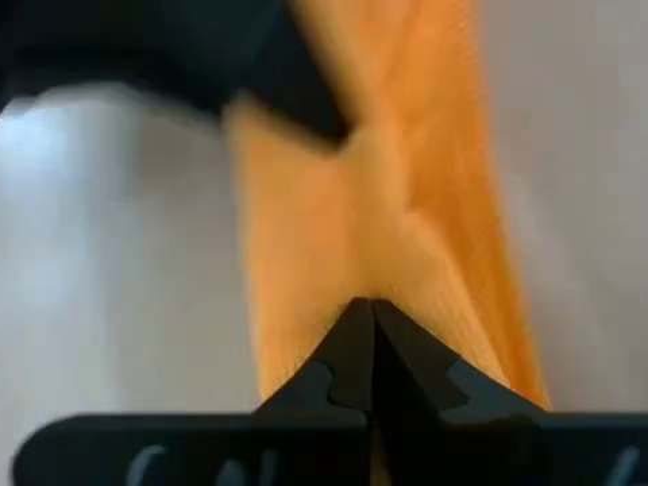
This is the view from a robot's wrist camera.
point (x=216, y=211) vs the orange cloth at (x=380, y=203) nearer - the orange cloth at (x=380, y=203)
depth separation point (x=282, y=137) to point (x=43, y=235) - 0.05 m
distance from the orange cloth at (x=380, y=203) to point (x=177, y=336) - 0.08 m
